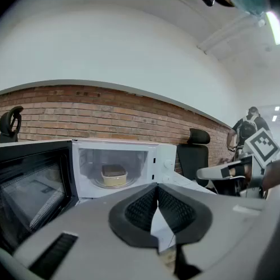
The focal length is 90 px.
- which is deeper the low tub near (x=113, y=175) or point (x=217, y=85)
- Point (x=217, y=85) is further.
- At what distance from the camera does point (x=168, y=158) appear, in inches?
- 13.8 in from the camera.
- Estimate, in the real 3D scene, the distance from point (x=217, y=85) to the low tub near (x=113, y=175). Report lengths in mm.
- That's roughly 1915 mm.
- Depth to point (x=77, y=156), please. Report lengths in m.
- It's roughly 0.291 m from the lens.
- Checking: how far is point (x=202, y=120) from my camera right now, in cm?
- Point (x=202, y=120) sits about 105.0 cm away.
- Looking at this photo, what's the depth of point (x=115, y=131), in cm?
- Looks like 75.2 cm.
